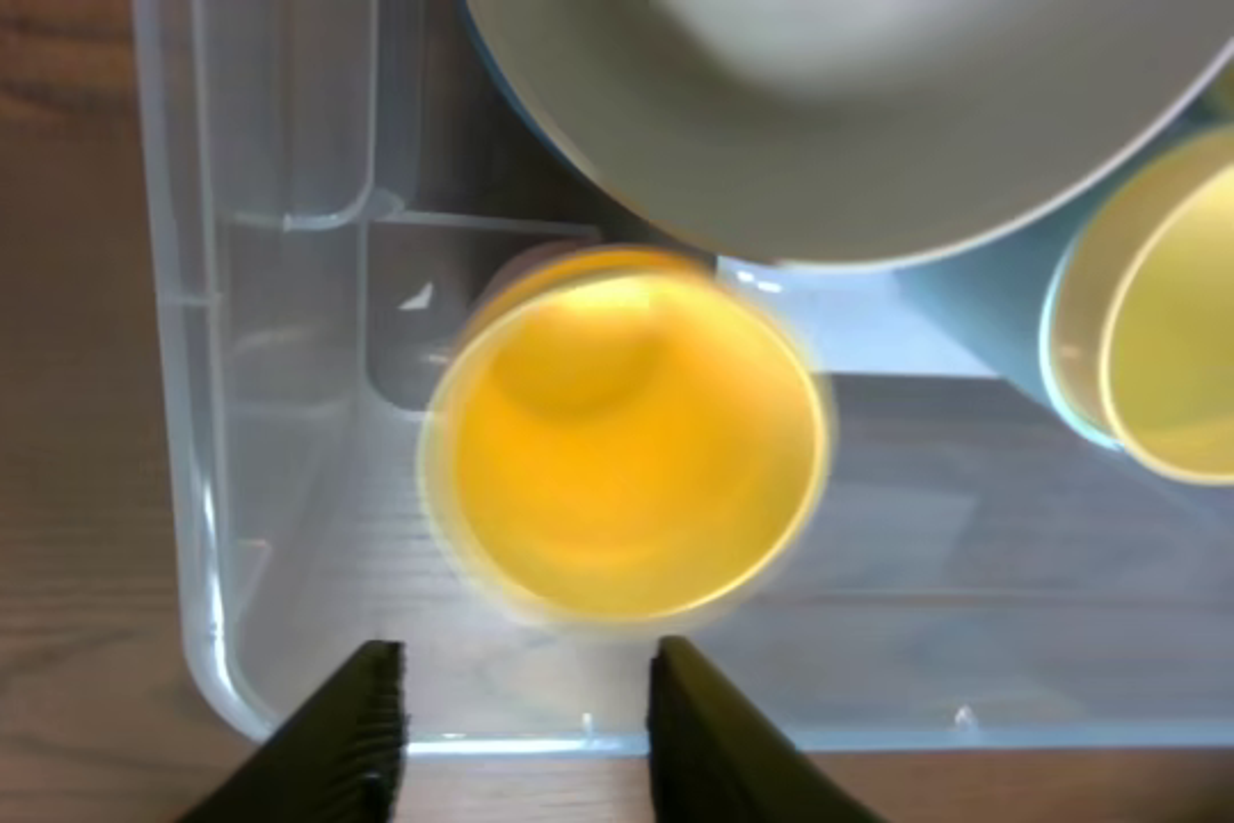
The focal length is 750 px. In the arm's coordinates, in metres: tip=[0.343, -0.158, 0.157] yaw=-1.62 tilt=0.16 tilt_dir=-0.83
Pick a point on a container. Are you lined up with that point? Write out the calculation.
Container: at (992, 609)
Spot straight below the gripper: (451, 346)
Offset right in the image ≈ 0.229 m
Offset up in the image ≈ -0.118 m
Image right, in the arm's axes = (cos(yaw), sin(yaw)) = (cos(-1.62), sin(-1.62)) = (-0.049, -0.999)
Image up, in the arm's axes = (-sin(yaw), cos(yaw)) = (0.999, -0.049)
Move = offset right × image right + offset up × image up = 0.229 × (-0.049, -0.999) + (-0.118) × (0.999, -0.049) = (-0.129, -0.223) m
Target = tip + move = (0.343, -0.158) + (-0.129, -0.223) = (0.214, -0.381) m
Distance to move = √((-0.129)² + (-0.223)²) = 0.258 m
Lined up (within 0.02 m)? 0.258 ≥ 0.02, so no
